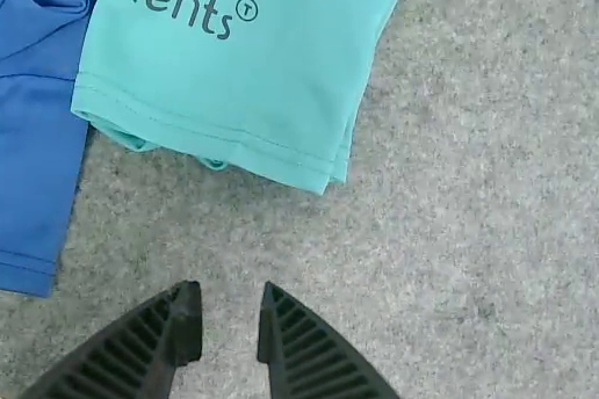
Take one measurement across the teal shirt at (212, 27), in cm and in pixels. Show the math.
Actual span ≈ 13.5 cm
Endpoints: (98, 1), (372, 64)
Span in pixels = √((372 − 98)² + (64 − 1)²) = 281 px
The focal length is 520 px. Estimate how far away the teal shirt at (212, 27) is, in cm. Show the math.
Distance from the camera = focal length × actual span ÷ span in pixels = 520 × 13.5 ÷ 281 = 25.0 cm
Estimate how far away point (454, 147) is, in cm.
31.4
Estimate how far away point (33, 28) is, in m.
0.24
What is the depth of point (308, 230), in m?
0.29
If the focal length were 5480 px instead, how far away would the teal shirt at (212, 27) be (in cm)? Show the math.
Distance from the camera = focal length × actual span ÷ span in pixels = 5480 × 13.5 ÷ 281 = 263.3 cm
